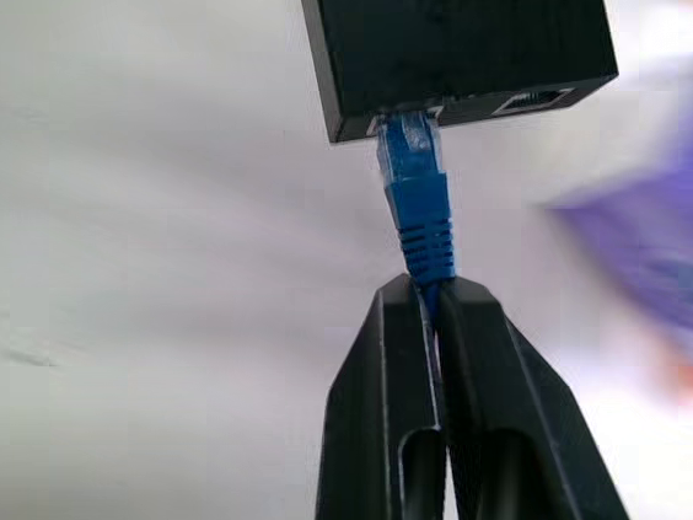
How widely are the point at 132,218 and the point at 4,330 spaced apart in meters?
0.037

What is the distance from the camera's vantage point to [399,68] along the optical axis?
8.1 centimetres

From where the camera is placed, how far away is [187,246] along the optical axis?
0.129 m

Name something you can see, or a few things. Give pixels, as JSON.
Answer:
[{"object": "blue Ethernet cable", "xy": [415, 208]}]

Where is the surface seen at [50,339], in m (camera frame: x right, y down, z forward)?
(-0.067, 0.018, 0.111)

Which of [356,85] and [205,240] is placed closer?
[356,85]

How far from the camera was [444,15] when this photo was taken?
0.263 feet

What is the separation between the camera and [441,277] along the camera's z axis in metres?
0.087

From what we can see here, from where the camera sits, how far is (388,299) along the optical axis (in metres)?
0.085

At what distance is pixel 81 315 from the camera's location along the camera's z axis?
0.115 metres

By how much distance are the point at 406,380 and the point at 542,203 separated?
0.161m

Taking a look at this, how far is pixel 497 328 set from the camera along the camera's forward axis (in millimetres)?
73

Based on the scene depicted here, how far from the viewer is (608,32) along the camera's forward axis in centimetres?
8.2

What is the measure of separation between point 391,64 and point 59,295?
9.0 centimetres

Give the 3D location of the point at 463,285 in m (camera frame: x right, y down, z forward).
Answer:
(0.021, 0.005, 0.087)

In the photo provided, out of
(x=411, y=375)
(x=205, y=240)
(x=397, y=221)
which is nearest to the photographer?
(x=411, y=375)

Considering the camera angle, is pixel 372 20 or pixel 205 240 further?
pixel 205 240
